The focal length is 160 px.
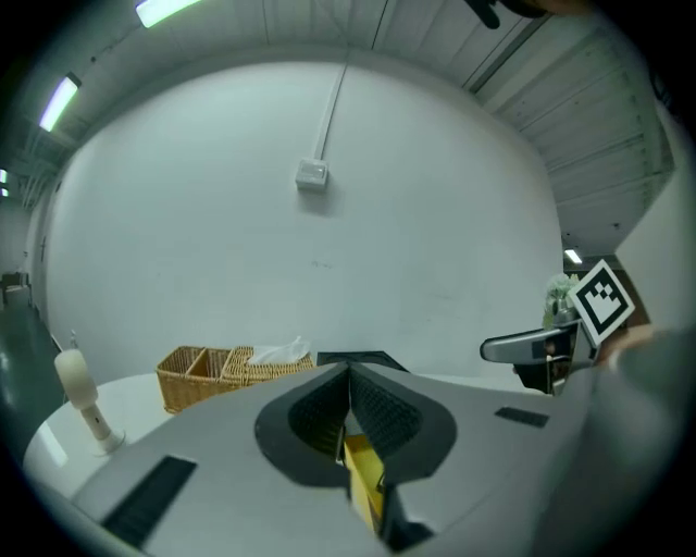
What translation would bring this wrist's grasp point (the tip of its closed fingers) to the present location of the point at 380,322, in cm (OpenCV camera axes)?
(9.4, 8.0, 38.8)

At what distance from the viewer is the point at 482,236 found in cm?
57.1

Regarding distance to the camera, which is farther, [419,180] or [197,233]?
[419,180]

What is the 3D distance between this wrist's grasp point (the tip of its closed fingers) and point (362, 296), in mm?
382

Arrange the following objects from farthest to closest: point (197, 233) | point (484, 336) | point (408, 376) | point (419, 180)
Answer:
point (484, 336), point (419, 180), point (197, 233), point (408, 376)

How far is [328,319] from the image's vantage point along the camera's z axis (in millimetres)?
473

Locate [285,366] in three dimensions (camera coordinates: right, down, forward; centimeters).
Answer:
(-12.3, 17.2, 29.4)

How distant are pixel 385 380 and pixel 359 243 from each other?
0.440 metres

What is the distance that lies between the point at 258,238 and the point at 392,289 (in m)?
0.436

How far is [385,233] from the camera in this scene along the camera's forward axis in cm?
50.2

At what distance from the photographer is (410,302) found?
514 millimetres

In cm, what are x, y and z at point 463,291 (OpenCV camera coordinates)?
(44.5, 4.3, 55.2)

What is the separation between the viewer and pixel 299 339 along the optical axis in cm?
36.0

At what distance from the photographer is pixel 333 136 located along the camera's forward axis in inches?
18.72

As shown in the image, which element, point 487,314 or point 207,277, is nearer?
point 207,277

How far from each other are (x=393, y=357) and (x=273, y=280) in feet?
1.471

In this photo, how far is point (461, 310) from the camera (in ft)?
1.804

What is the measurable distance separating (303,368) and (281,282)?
0.825 ft

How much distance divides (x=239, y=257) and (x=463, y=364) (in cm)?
91.6

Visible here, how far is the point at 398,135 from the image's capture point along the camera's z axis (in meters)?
0.513

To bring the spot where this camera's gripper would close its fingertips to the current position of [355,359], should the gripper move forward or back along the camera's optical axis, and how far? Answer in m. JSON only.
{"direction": "forward", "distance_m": 0.304}

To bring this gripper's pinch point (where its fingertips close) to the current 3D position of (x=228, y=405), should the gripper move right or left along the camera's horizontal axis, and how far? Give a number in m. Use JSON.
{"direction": "left", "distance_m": 0.061}

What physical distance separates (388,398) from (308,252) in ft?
1.446

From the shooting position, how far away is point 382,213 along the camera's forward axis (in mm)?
501

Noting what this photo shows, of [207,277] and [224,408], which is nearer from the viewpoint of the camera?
[224,408]

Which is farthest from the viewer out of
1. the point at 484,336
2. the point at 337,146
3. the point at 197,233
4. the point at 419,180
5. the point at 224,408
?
the point at 484,336

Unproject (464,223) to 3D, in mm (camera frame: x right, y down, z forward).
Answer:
(468, -225, 555)
